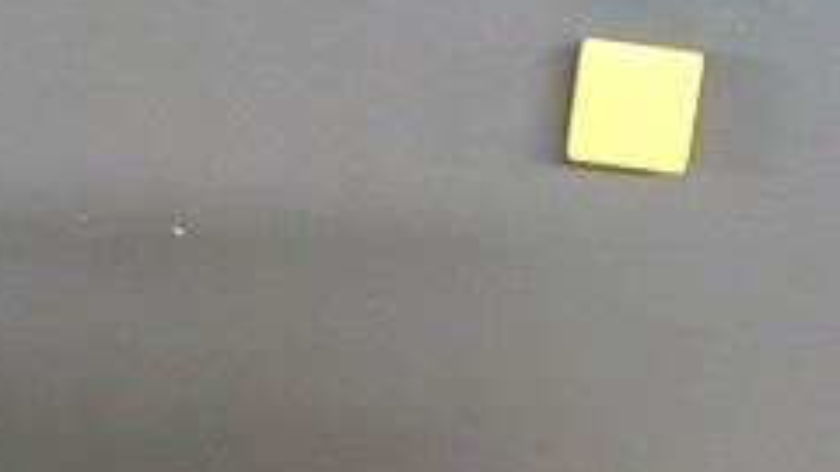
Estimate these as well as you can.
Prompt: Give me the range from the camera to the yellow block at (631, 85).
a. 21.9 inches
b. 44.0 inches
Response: a

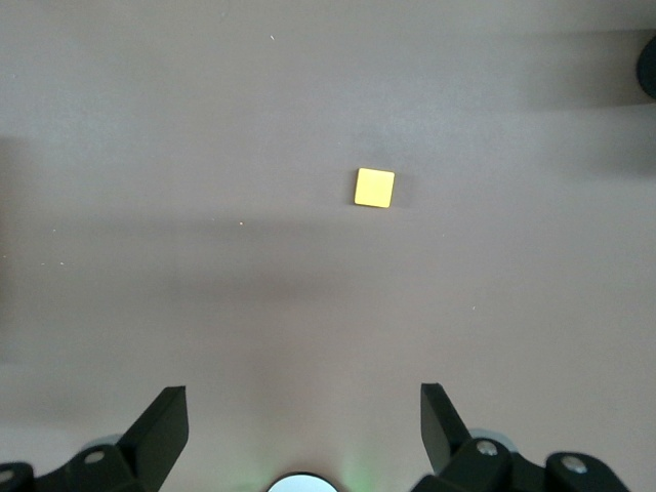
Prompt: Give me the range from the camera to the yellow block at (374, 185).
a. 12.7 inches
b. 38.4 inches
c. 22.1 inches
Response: c

